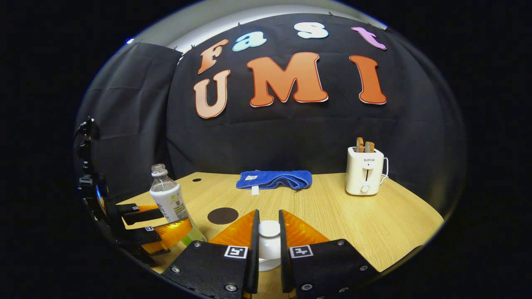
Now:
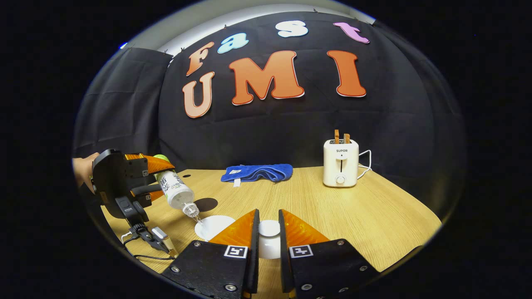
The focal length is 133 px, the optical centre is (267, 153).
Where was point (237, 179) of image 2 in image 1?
[255, 186]
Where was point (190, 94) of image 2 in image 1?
[202, 93]
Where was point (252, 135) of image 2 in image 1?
[271, 139]
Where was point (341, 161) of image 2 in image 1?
[367, 170]
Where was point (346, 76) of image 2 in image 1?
[367, 82]
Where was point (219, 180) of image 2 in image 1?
[234, 187]
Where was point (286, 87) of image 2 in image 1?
[310, 91]
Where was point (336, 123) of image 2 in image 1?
[357, 130]
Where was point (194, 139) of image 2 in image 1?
[206, 141]
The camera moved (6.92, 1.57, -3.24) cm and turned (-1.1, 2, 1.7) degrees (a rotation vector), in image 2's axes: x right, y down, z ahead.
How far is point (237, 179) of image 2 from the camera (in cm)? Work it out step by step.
In image 1: (255, 186)
Lens distortion: too large to triangulate
Depth ≈ 58.3 cm
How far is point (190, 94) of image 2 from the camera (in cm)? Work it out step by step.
In image 1: (202, 93)
Lens distortion: too large to triangulate
Depth ≈ 69.9 cm
